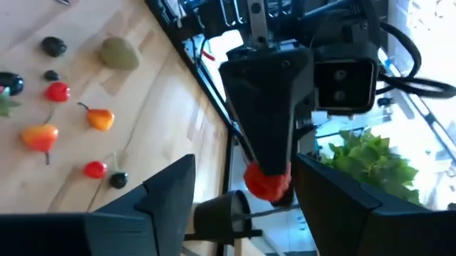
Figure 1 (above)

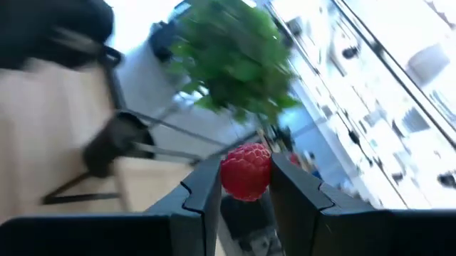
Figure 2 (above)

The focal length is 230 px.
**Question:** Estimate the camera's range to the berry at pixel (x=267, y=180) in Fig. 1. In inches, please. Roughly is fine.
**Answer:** 5

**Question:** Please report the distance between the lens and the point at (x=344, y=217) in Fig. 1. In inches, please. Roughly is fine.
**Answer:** 3

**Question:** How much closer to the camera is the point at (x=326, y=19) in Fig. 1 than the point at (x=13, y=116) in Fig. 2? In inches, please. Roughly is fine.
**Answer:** 6

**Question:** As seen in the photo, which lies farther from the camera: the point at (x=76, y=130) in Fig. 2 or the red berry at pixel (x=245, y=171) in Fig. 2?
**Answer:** point at (x=76, y=130) in Fig. 2

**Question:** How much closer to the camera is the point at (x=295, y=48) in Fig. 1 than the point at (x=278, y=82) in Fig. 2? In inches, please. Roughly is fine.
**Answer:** 7

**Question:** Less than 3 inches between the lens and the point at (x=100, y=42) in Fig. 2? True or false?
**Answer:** false

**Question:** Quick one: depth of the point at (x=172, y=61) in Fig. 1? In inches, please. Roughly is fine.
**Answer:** 23

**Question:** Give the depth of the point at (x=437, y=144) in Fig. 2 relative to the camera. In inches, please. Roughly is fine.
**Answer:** 120

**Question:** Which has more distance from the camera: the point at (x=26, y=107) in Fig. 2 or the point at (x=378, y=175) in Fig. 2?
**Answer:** point at (x=378, y=175) in Fig. 2

